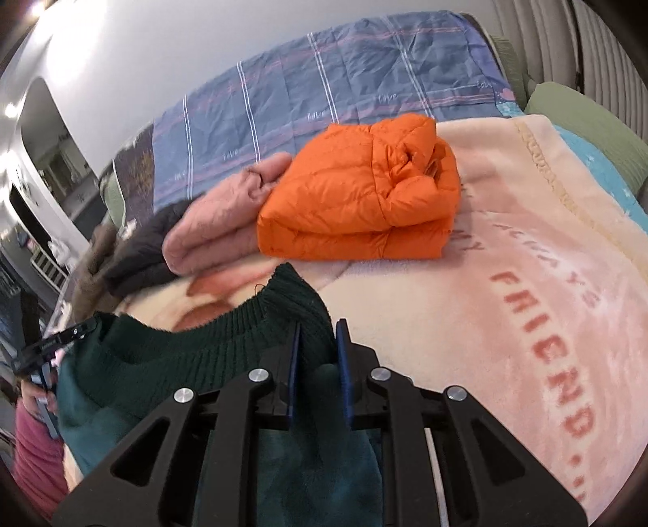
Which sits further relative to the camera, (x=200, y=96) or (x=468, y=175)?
(x=200, y=96)

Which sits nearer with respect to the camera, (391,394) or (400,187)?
(391,394)

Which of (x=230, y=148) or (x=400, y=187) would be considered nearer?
(x=400, y=187)

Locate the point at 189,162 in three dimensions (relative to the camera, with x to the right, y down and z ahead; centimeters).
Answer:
(-53.9, -41.9, 86.9)

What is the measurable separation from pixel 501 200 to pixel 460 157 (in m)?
0.12

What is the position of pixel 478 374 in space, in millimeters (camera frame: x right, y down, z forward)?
(116, 81, 144)

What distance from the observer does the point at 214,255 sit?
0.35 m

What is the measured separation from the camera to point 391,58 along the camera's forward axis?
61.4 centimetres

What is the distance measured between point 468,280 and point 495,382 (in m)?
0.10

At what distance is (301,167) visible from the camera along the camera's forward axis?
303 mm

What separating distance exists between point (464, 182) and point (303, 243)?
314mm

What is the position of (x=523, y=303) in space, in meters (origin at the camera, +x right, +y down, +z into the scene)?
(0.172, 0.033, 0.158)

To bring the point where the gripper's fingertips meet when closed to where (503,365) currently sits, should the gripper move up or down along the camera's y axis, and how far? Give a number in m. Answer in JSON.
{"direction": "down", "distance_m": 0.039}

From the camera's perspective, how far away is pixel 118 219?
1.15m

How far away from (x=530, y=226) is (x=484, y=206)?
0.09m

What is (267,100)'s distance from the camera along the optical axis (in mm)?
758

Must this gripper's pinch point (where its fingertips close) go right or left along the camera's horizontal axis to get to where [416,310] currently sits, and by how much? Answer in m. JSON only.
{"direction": "right", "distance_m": 0.081}

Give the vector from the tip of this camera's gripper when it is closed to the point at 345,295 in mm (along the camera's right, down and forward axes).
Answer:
(23, -6, 109)

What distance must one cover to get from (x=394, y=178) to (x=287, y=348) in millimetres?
209

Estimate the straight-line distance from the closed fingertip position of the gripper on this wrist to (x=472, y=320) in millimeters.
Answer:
130

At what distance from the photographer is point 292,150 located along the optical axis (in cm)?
76.0

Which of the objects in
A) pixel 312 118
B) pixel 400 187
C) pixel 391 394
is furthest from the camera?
pixel 312 118

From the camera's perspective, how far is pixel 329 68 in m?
0.68

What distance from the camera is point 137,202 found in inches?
40.99

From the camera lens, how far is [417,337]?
0.593 ft

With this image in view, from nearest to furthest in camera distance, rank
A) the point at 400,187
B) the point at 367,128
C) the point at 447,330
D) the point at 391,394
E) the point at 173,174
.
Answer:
1. the point at 391,394
2. the point at 447,330
3. the point at 400,187
4. the point at 367,128
5. the point at 173,174
